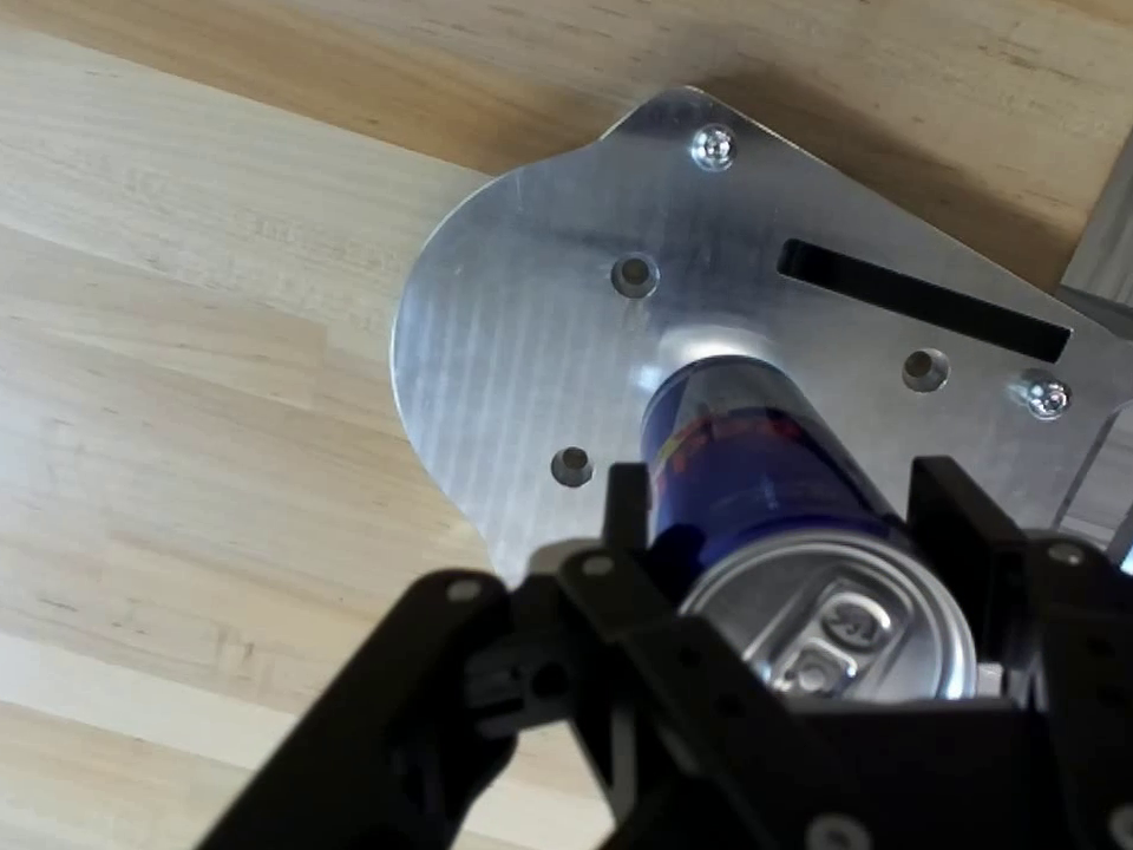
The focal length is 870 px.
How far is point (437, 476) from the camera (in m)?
0.306
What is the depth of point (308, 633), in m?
0.349
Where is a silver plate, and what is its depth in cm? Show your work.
Location: (534, 361)
Opposite edges: (393, 337), (1107, 331)
Size in the image = sqrt((1107 - 393)**2 + (337 - 331)**2) = 714 px
Physical size ~ 23.8 cm
Distance from the camera = focal length * physical size / size in the image = 870 * 23.8 / 714 = 29.0 cm
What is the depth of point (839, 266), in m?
0.283
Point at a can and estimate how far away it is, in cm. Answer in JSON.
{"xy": [811, 586], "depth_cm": 13.1}
